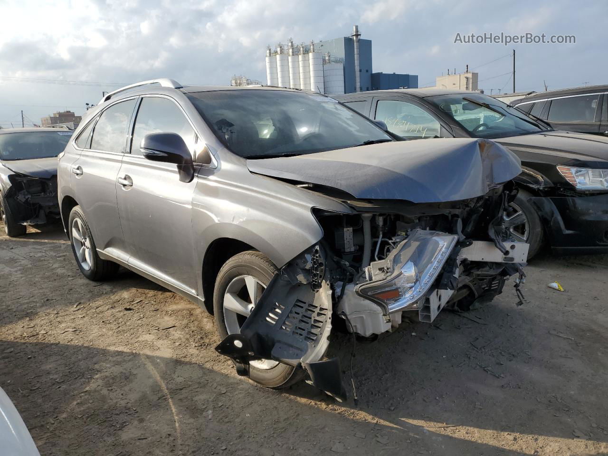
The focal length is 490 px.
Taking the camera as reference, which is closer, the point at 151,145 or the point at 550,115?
the point at 151,145

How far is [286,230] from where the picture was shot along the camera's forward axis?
101 inches

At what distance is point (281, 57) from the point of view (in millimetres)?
36656

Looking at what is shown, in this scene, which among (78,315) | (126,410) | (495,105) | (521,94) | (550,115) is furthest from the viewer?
(521,94)

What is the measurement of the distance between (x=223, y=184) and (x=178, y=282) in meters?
0.93

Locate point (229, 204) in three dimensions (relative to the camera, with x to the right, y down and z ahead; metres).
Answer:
(-0.45, -0.14, 2.90)

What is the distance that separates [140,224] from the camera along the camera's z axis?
3.70 metres

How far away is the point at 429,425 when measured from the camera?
2.60 meters

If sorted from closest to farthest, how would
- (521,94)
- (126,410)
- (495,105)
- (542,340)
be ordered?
1. (126,410)
2. (542,340)
3. (495,105)
4. (521,94)

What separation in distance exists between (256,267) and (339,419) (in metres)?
0.95

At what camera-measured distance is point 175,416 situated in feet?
9.00

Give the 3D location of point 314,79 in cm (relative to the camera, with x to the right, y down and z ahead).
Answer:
(77, -1115, 3653)

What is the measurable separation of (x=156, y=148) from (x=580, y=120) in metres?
7.18

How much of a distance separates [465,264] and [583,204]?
225 centimetres

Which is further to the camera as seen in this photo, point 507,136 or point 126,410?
point 507,136

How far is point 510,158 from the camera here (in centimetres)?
310

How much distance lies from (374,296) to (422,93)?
173 inches

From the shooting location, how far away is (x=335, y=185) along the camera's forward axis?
243 centimetres

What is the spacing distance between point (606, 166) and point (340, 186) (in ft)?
11.0

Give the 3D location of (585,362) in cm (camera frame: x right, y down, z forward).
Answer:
(182, 87, 313)

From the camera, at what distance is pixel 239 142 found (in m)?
3.18

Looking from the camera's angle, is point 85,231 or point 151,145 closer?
point 151,145

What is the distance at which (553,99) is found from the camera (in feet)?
26.1
